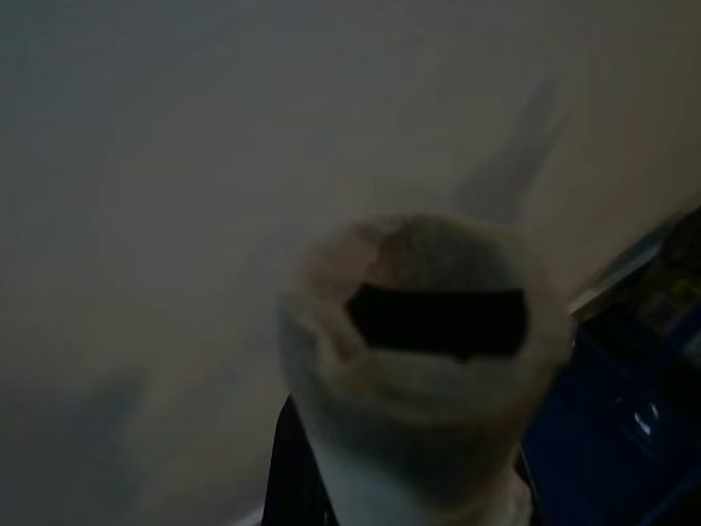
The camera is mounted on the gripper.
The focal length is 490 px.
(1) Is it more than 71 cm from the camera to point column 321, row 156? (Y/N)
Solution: N
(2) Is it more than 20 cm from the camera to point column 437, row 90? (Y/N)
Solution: Y
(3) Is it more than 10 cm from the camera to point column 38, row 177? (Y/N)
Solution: Y
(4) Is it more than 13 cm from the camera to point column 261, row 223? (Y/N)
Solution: Y
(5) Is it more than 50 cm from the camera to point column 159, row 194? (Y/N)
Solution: N
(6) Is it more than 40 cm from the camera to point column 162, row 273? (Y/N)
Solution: N
